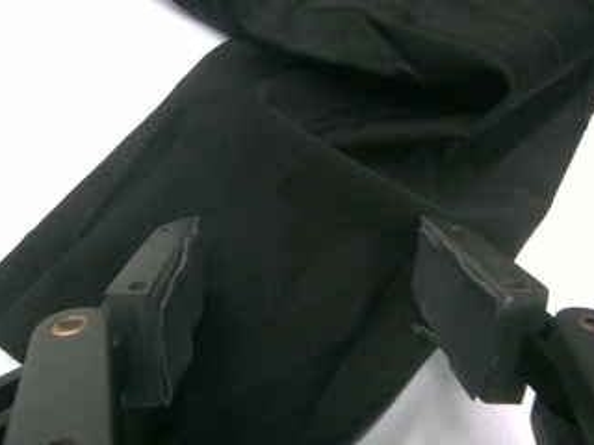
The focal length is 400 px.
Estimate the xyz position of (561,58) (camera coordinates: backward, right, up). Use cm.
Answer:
(-17.6, 11.1, 6.9)

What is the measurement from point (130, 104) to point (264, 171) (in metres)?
0.07

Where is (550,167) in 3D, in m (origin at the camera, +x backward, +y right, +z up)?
(-0.151, 0.091, 0.020)

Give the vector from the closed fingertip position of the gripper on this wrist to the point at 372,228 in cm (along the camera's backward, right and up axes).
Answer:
(-1.5, 2.2, 0.5)

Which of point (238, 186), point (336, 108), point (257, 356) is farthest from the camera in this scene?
point (336, 108)

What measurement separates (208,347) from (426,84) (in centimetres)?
13.3

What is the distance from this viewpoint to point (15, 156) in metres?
0.15

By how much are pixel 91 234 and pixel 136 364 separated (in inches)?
3.00

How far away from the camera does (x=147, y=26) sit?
0.18m

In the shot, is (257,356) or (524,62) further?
(524,62)

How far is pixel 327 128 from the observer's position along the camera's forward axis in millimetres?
165

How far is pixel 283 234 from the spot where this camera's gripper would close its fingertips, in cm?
1.9

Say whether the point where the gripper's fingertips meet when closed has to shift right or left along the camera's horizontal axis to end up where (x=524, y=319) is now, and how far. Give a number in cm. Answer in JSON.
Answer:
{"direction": "right", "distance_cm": 3.7}

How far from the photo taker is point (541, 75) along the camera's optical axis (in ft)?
0.56

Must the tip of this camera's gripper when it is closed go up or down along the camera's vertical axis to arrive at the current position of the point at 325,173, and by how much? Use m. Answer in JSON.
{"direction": "up", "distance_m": 0.024}

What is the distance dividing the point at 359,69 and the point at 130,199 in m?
0.11

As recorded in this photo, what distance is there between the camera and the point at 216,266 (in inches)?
5.21

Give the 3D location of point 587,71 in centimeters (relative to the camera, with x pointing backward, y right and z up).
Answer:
(-18.1, 12.4, 6.5)

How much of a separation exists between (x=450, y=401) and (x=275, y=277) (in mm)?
60

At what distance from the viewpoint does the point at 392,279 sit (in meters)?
0.12

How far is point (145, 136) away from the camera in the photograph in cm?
15.5

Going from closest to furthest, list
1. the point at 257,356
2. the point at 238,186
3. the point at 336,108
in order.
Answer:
1. the point at 257,356
2. the point at 238,186
3. the point at 336,108

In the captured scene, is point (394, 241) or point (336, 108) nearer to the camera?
point (394, 241)

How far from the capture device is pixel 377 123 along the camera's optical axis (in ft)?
0.55

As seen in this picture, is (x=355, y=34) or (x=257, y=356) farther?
(x=355, y=34)

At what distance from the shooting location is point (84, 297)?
124mm

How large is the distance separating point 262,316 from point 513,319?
72mm
